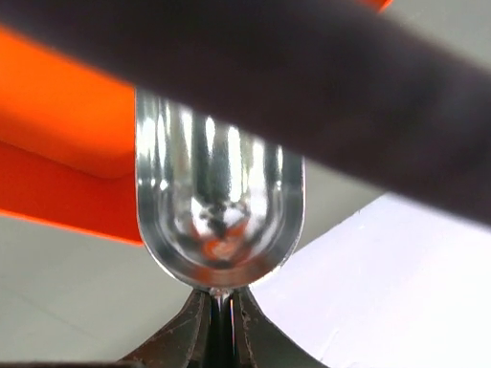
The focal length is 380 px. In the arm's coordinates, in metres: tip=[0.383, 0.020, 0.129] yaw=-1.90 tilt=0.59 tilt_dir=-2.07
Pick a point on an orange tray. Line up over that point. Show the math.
Orange tray: pixel (31, 128)
Where the gripper would land: (115, 117)
Gap right in the image ≈ -0.040 m
Gap up in the image ≈ 0.008 m (as if seen from straight overhead; perspective puts the point's pixel below the landing spot)
Image right, in the arm's axes = (cos(yaw), sin(yaw)) = (cos(-1.90), sin(-1.90)) = (-0.323, -0.946)
Image up, in the arm's axes = (-sin(yaw), cos(yaw)) = (0.946, -0.323)
Move = gap right · image right + gap up · image up = -0.040 · (-0.323, -0.946) + 0.008 · (0.946, -0.323) = (0.020, 0.035) m
New position = tip + move = (0.383, 0.020) + (0.020, 0.035) = (0.403, 0.055) m
Distance to move = √(0.020² + 0.035²) = 0.040 m
Lined up already (within 0.02 m)? 0.040 ≥ 0.02, so no
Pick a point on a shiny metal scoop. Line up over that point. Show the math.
Shiny metal scoop: pixel (219, 192)
Where the gripper would land: (115, 117)
Gap right in the image ≈ 0.004 m
Gap up in the image ≈ 0.036 m (as if seen from straight overhead; perspective puts the point's pixel below the landing spot)
Image right, in the arm's axes = (cos(yaw), sin(yaw)) = (cos(-1.90), sin(-1.90)) = (-0.323, -0.946)
Image up, in the arm's axes = (-sin(yaw), cos(yaw)) = (0.946, -0.323)
Move = gap right · image right + gap up · image up = 0.004 · (-0.323, -0.946) + 0.036 · (0.946, -0.323) = (0.033, -0.015) m
New position = tip + move = (0.383, 0.020) + (0.033, -0.015) = (0.416, 0.005) m
Distance to move = √(0.033² + (-0.015)²) = 0.036 m
Lined up already (within 0.02 m)? 0.036 ≥ 0.02, so no
